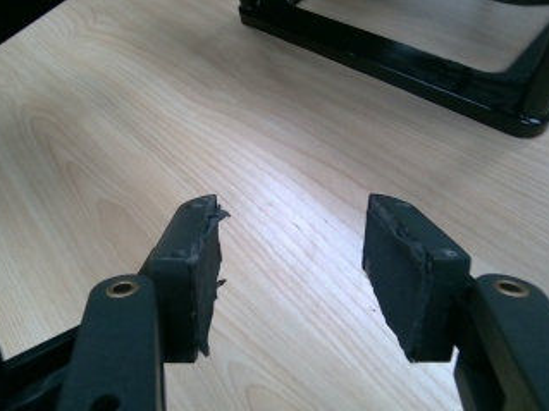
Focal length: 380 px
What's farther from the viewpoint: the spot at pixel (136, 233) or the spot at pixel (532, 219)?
the spot at pixel (136, 233)

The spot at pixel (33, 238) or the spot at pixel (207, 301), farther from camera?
the spot at pixel (33, 238)

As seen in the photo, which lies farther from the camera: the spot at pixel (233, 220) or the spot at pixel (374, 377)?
the spot at pixel (233, 220)

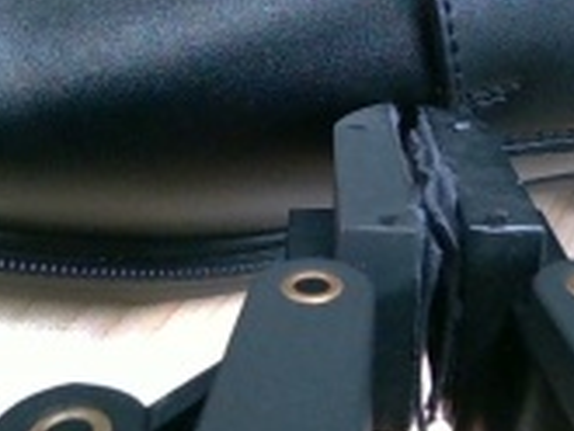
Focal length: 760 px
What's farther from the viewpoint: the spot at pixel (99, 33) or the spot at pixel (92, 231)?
the spot at pixel (92, 231)

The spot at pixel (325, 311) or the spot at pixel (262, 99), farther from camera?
the spot at pixel (262, 99)

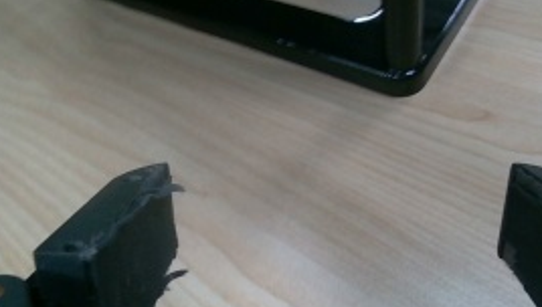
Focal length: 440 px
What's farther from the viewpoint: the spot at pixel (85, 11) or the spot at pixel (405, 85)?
the spot at pixel (85, 11)

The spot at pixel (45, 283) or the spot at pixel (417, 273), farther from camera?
the spot at pixel (417, 273)

